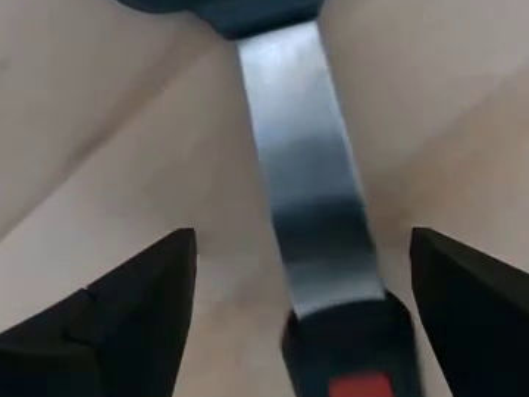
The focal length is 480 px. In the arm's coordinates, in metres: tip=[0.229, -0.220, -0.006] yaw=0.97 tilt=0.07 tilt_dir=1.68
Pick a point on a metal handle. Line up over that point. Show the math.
Metal handle: at (301, 188)
Where the gripper would land: (306, 254)
Error right in the picture ≈ -0.002 m
Error up in the picture ≈ 0.017 m
Picture right, in the arm's axes = (cos(yaw), sin(yaw)) = (cos(0.97), sin(0.97)) = (0.565, 0.825)
Picture up, in the arm's axes = (-sin(yaw), cos(yaw)) = (-0.825, 0.565)
Move = error right × picture right + error up × picture up = -0.002 × (0.565, 0.825) + 0.017 × (-0.825, 0.565) = (-0.015, 0.008) m
Target = tip + move = (0.229, -0.220) + (-0.015, 0.008) = (0.214, -0.212) m
Distance to move = √((-0.015)² + 0.008²) = 0.017 m
Lined up already (within 0.02 m)? 0.017 < 0.02, so yes
